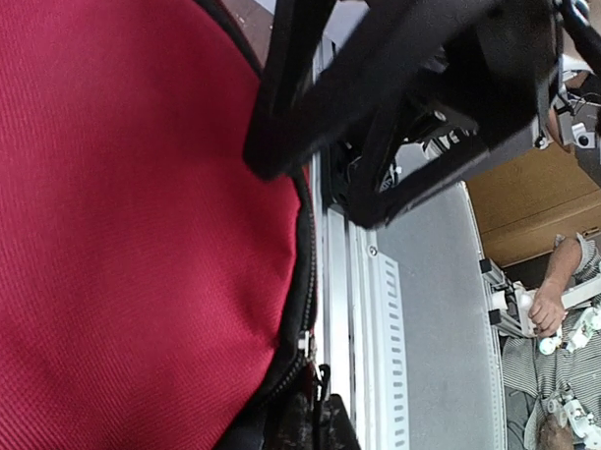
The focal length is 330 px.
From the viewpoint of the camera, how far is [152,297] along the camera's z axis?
67 millimetres

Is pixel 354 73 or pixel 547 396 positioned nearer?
pixel 354 73

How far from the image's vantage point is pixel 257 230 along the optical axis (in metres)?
0.094

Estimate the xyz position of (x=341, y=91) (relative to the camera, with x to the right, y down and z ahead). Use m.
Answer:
(0.008, -0.028, 0.064)

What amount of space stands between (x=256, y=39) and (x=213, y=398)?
334 millimetres

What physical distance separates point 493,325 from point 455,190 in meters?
0.302

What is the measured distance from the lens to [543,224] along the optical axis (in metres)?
1.923

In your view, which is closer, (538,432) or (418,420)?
(418,420)

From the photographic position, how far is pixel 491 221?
2.275m

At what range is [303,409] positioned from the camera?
0.080 m

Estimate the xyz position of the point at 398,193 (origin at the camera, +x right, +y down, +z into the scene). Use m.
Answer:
(0.036, -0.012, 0.119)

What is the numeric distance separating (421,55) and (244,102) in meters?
0.053

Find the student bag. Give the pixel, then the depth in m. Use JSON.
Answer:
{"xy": [137, 238], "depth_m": 0.066}

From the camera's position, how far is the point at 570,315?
64.7 cm

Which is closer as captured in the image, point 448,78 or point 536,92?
point 536,92

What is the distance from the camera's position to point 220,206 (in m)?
0.088

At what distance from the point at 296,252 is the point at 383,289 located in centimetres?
22.8

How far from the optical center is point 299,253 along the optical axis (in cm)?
9.9
